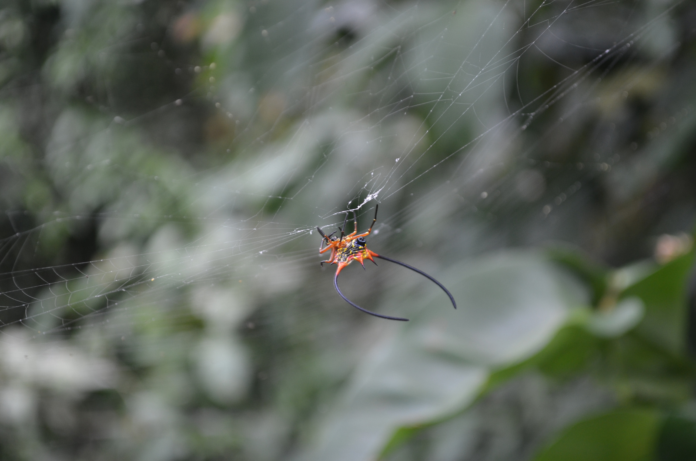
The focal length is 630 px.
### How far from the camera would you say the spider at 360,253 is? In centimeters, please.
11.7 cm.

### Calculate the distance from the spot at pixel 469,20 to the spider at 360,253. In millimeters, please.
80 mm.

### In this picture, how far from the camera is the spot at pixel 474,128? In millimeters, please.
162 mm.

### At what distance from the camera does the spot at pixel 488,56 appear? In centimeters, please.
15.3 cm.

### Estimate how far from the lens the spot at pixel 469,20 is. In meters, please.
0.163 m.

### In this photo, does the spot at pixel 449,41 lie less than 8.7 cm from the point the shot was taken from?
No.

